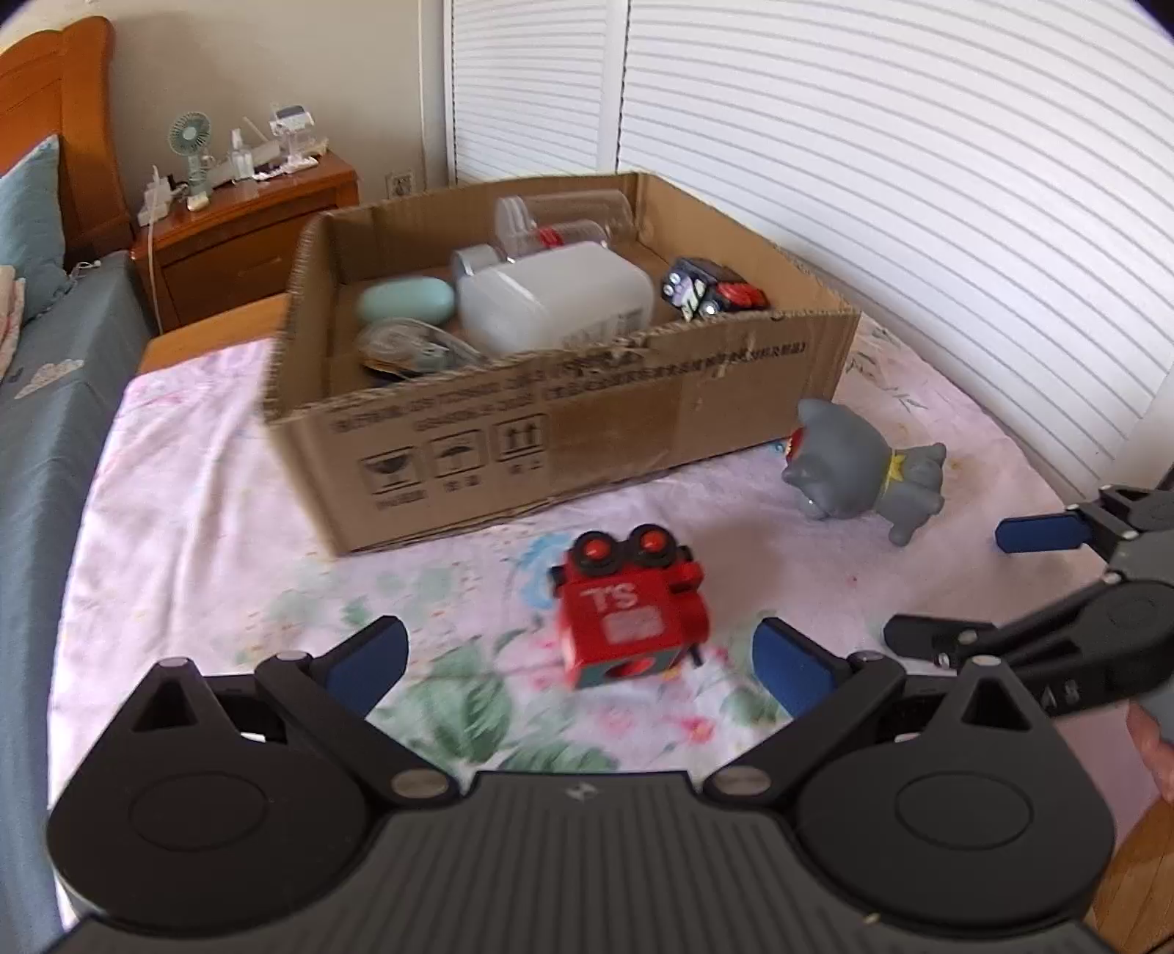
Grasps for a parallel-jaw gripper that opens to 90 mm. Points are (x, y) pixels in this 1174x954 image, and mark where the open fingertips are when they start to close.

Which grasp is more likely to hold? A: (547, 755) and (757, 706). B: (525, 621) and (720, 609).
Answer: B

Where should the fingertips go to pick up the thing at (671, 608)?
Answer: [[527, 630], [721, 599]]

